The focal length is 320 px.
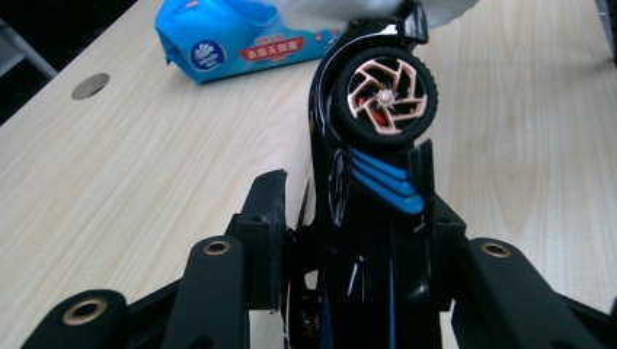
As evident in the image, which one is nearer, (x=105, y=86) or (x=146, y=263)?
(x=146, y=263)

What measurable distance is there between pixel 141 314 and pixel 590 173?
0.780 feet

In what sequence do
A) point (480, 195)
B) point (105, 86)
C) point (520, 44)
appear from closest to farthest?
point (480, 195), point (520, 44), point (105, 86)

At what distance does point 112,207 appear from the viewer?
0.258m

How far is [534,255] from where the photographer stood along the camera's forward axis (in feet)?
0.551

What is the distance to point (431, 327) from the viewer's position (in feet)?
0.234

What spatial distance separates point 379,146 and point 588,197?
0.574 ft

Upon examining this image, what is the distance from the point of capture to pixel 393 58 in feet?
0.276

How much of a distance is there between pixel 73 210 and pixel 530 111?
36.7 cm

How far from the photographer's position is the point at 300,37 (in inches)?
11.24

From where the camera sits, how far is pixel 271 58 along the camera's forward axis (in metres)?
0.303

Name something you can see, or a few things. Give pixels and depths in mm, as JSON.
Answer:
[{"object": "white round logo", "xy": [204, 54], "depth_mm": 295}, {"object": "black toy car", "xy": [379, 166], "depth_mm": 79}]

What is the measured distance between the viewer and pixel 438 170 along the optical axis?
0.690ft

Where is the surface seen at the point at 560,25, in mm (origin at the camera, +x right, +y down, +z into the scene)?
(213, -126, 264)

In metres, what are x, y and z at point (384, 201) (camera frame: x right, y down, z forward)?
(0.019, 0.007, 0.077)

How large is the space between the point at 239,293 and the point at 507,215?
180 mm

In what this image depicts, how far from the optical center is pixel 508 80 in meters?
0.242

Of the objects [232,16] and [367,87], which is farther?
[232,16]
